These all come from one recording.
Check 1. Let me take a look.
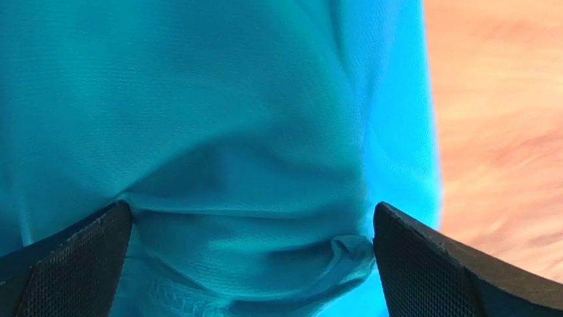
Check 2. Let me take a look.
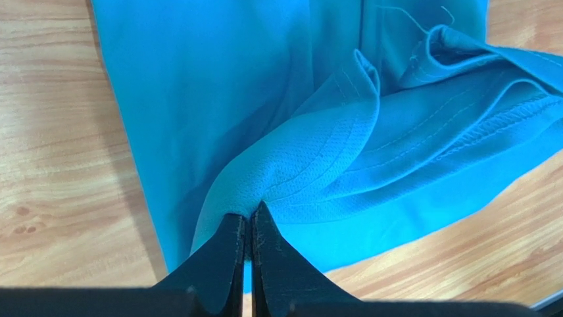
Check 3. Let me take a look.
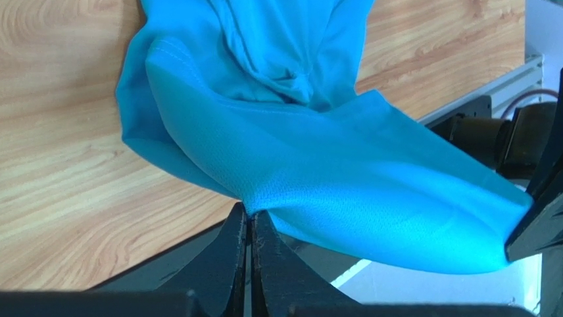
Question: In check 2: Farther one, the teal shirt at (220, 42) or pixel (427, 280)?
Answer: pixel (427, 280)

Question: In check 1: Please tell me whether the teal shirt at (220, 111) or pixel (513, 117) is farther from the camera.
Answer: pixel (513, 117)

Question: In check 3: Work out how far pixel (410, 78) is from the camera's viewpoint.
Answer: 488 mm

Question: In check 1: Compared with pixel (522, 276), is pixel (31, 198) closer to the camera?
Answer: no

